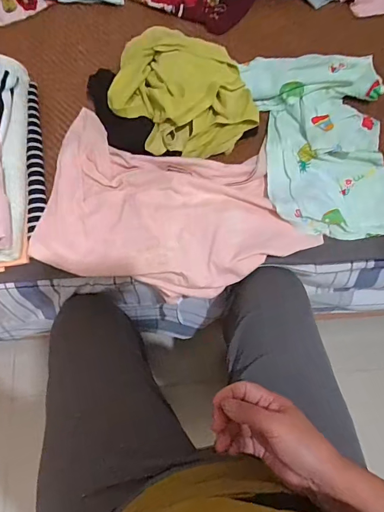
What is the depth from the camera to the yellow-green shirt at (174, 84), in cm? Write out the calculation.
Edge pixels: (108, 107), (258, 108)
True span across the view ≈ 25.1 cm
Span in pixels = √((258 − 108)² + (108 − 107)²) = 150 px
Focal length ≈ 400 px
Depth = focal length × true span / span in pixels = 400 × 25.1 / 150 = 66.9 cm
